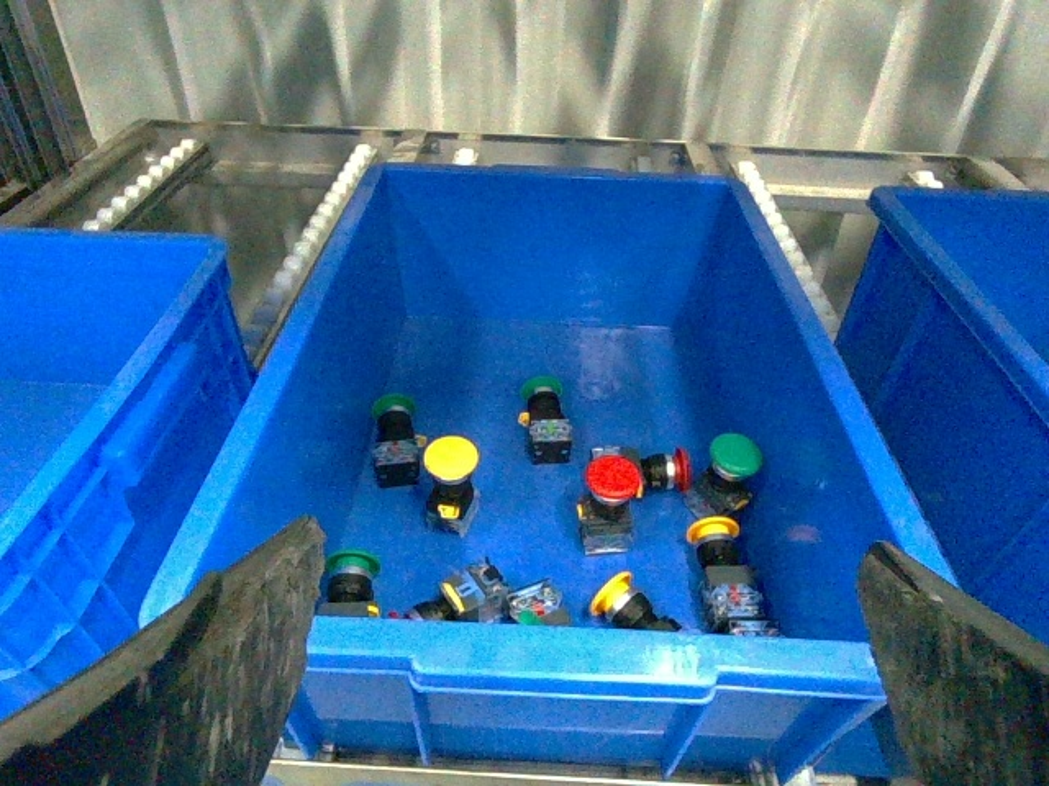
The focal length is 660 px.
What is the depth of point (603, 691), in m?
0.261
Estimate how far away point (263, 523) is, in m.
0.348
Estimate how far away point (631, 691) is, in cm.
26.1
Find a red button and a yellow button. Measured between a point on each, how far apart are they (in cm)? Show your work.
Red button: at (615, 475), depth ≈ 46.6 cm
Yellow button: at (451, 457), depth ≈ 47.4 cm
Offset across the image ≈ 11.8 cm
Depth offset = 47.4 − 46.6 = 0.8 cm
Straight-line distance = √(offset across the image² + depth offset²) = √(11.8² + 0.8²) = 11.8 cm
